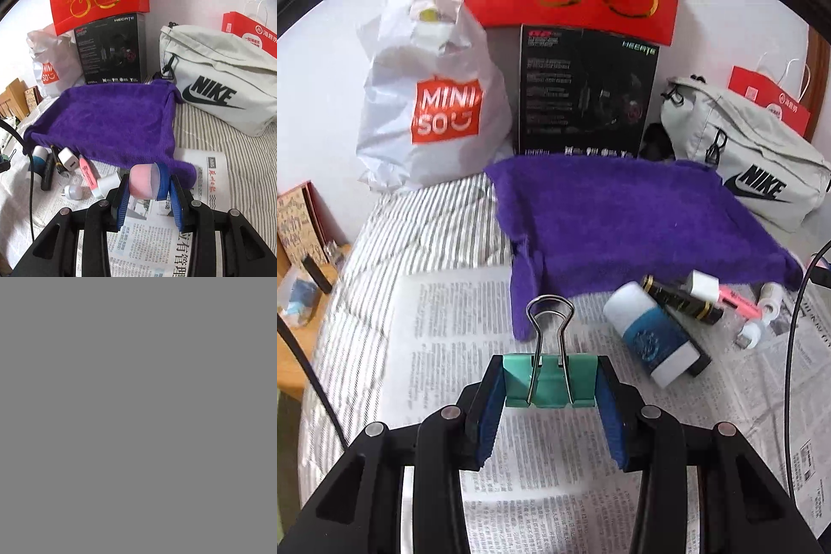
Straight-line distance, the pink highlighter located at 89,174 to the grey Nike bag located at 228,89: 0.29 m.
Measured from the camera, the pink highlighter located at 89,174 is 0.19 m away.
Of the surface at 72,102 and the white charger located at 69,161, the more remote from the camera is the surface at 72,102.
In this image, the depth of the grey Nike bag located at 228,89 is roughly 0.19 m.
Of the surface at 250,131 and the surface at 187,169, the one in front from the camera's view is the surface at 187,169.
